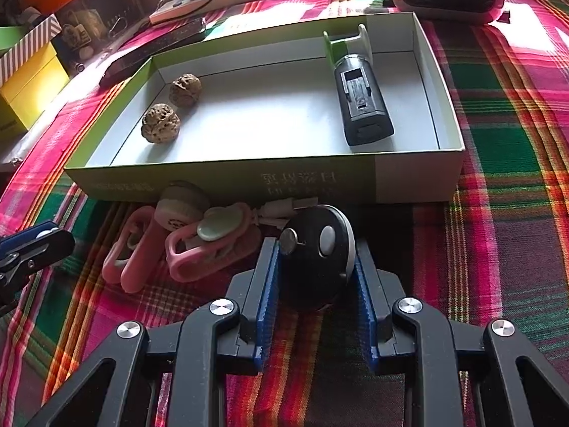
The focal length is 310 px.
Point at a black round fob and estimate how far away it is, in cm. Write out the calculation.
Pixel: (317, 241)
Endpoints: (317, 205), (317, 309)
Span in the image = 309 - 205 = 104 px
Real span ≈ 3.8 cm
Distance = focal length * real span / span in the image = 310 * 3.8 / 104 = 11.3 cm
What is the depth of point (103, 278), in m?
0.134
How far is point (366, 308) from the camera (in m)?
0.079
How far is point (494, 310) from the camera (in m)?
0.101
